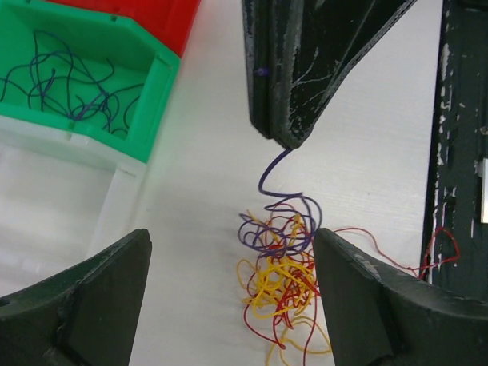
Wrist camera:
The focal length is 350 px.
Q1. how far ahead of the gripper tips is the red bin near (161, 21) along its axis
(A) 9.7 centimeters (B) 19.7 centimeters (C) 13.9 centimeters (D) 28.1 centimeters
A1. D

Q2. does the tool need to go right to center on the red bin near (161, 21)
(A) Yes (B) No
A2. B

